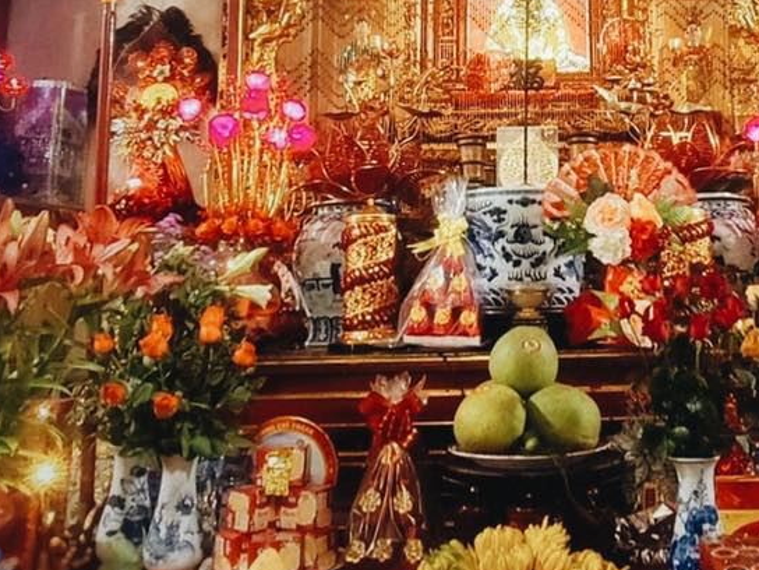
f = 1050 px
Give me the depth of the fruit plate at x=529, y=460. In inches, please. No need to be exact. Looks like 78 in.
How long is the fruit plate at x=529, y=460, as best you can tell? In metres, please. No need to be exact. Looks like 0.31 m.
